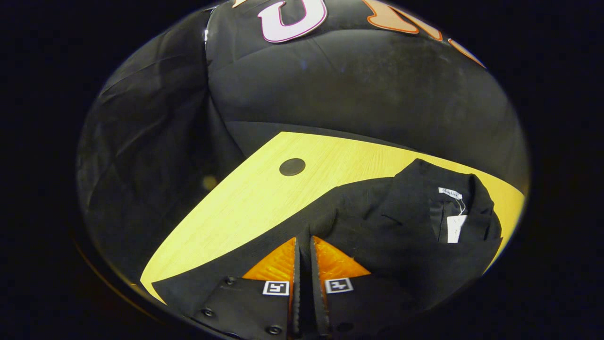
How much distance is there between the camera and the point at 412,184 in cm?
19.0

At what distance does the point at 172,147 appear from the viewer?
514 mm

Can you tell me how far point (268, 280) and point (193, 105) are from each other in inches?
32.73

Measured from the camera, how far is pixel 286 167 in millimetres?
297

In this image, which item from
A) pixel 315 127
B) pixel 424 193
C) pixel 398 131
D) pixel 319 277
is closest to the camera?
pixel 319 277

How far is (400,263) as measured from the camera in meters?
0.119

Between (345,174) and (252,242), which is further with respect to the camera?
(345,174)

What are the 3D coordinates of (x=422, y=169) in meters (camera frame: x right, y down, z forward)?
(0.208, -0.029, 0.198)

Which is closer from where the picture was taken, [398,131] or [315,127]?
[398,131]

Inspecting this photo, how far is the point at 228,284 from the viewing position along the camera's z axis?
6.2 centimetres

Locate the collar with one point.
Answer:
(453,203)

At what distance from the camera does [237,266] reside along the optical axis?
159 mm

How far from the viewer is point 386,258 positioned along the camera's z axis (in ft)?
0.427

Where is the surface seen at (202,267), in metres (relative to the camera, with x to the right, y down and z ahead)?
(-0.138, 0.135, 0.161)

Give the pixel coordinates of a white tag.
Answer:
(455, 228)

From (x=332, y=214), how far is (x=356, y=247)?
0.187 feet

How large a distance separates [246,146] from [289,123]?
0.365 meters

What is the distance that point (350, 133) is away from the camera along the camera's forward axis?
0.387 metres

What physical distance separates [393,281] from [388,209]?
0.467 ft
